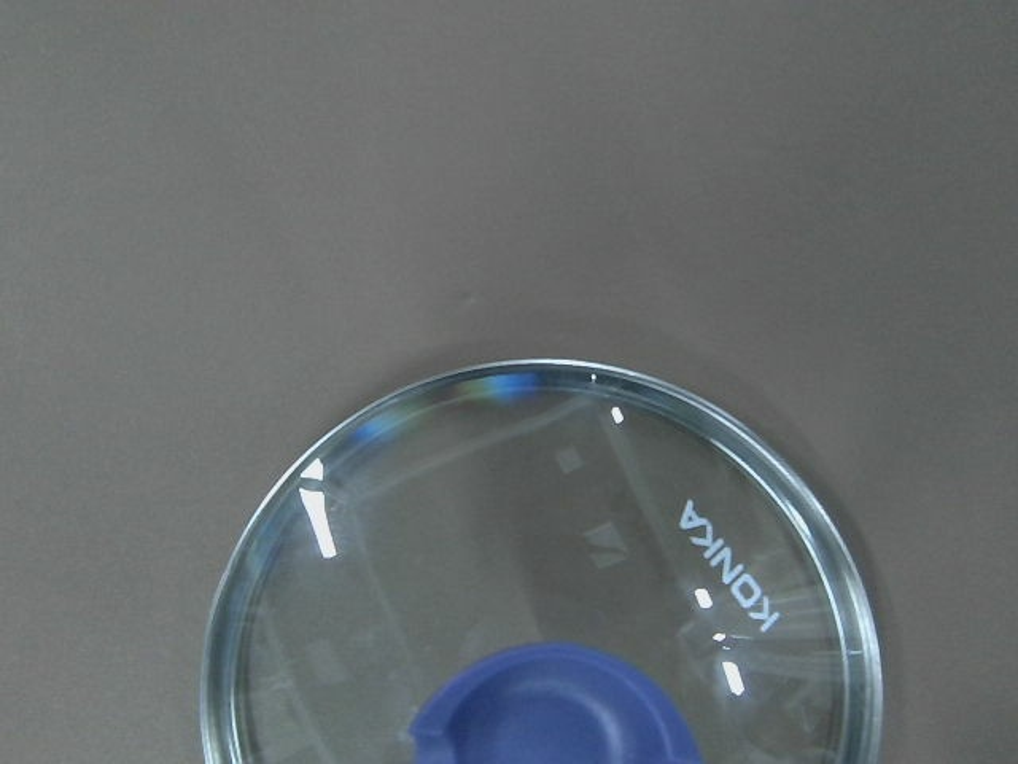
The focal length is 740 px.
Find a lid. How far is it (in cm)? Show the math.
Position in the image: (541, 543)
Edges: (229, 561), (854, 561)
Apparent span = 854 - 229 = 625 px
Physical span ~ 17.0 cm
Depth = focal length * physical span / apparent span = 740 * 17.0 / 625 = 20.1 cm
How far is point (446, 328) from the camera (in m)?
0.201
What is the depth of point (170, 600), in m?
0.203
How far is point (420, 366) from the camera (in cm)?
20.1
